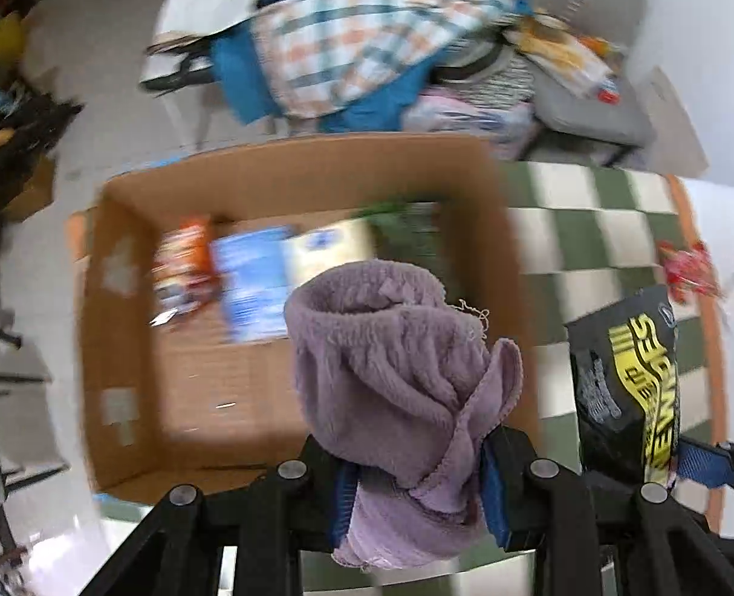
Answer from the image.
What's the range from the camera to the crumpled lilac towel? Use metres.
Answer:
0.087
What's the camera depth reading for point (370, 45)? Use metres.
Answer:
0.645
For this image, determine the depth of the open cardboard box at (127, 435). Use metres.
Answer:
0.255
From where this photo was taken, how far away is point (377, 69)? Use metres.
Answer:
0.688
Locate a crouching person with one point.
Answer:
Not in this picture
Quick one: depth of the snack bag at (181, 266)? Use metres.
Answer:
0.287
